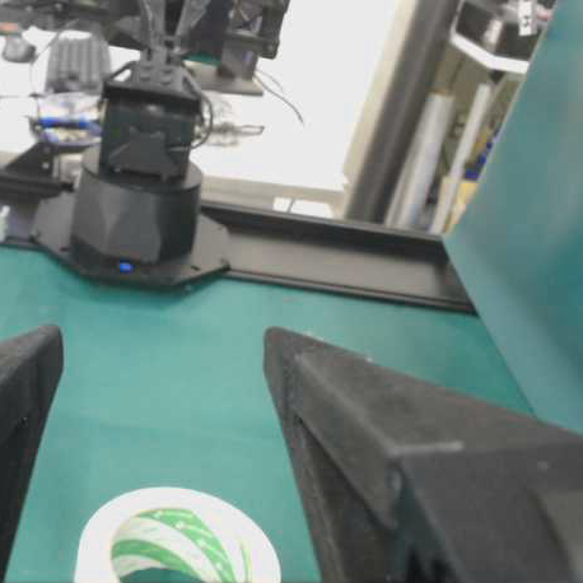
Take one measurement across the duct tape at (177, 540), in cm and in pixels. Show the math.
True size ≈ 9.8 cm
Edge pixels: (80, 537), (267, 537)
Size in pixels = 267 - 80 = 187 px
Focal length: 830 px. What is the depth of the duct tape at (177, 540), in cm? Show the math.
Depth = focal length · true size / size in pixels = 830 · 9.8 / 187 = 43.5 cm
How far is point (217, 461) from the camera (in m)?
0.571
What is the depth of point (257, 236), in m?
0.910
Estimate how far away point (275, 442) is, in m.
0.599
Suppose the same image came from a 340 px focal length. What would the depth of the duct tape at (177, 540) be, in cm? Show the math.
Depth = focal length · true size / size in pixels = 340 · 9.8 / 187 = 17.8 cm
